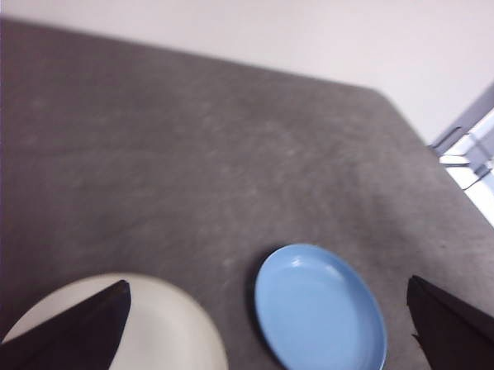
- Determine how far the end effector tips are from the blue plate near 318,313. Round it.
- About 41cm
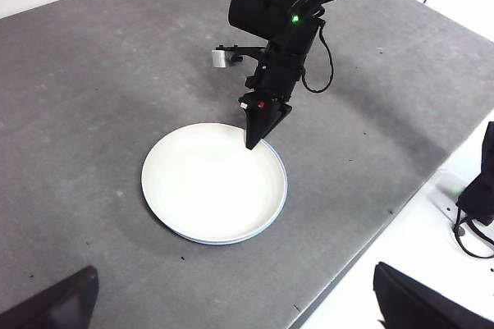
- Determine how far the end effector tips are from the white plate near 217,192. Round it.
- About 43cm
